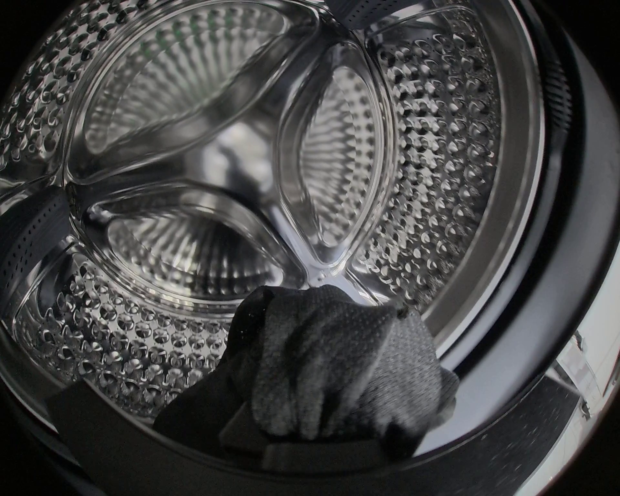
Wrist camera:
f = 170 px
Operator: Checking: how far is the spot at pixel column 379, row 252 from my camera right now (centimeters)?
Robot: 29.4cm from the camera.
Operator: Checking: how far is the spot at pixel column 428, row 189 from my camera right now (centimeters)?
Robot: 22.3cm from the camera.
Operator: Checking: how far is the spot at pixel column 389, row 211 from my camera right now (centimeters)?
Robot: 29.0cm from the camera.
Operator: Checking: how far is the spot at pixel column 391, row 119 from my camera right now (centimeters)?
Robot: 22.6cm from the camera.
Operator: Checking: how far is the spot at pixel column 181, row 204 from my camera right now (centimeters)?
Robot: 16.4cm from the camera.
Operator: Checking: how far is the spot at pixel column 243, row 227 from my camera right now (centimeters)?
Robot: 20.8cm from the camera.
